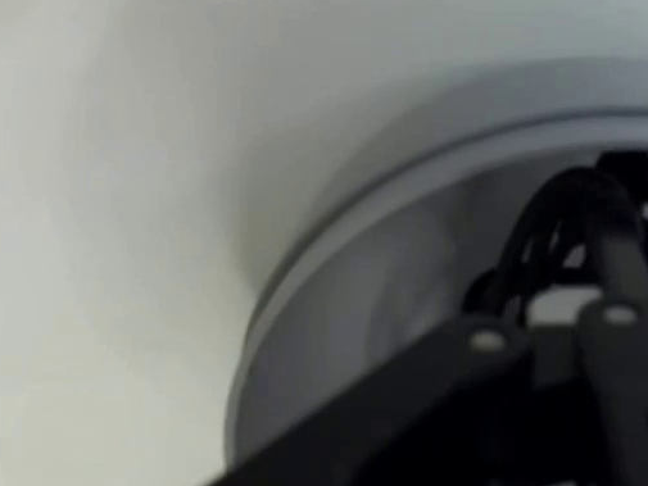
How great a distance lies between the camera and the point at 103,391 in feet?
1.09

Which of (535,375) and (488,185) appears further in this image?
(488,185)

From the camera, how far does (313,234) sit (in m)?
0.28

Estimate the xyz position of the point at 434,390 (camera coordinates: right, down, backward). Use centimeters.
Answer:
(1.3, 1.7, -10.8)

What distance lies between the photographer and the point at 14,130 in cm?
27.5

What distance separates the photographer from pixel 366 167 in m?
0.27

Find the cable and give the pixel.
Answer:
(545, 212)

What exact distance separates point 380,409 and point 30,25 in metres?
0.18

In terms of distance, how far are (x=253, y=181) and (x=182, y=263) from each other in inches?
1.49

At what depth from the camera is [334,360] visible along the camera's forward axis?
0.26m

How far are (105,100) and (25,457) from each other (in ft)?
0.48

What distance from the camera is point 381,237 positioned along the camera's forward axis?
0.827ft

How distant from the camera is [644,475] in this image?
0.09 m

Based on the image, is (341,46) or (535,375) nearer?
(535,375)

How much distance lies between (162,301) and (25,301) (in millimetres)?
41

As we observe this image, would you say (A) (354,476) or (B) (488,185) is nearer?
(A) (354,476)

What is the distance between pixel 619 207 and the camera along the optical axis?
0.515 feet

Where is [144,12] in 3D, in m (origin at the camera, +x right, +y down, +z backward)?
(-0.045, -0.059, -0.249)
